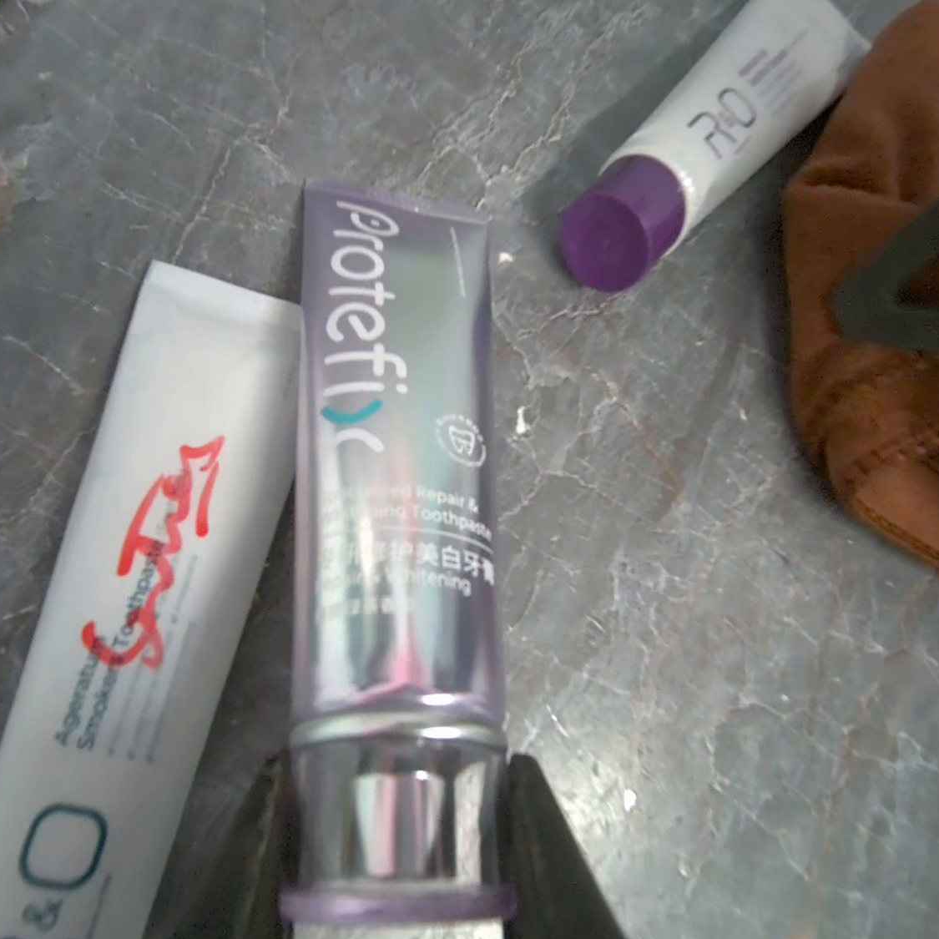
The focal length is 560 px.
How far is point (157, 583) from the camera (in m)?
0.111
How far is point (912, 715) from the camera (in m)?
0.160
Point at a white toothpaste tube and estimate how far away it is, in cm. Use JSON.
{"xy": [192, 456], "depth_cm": 12.3}
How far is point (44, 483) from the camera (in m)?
0.128
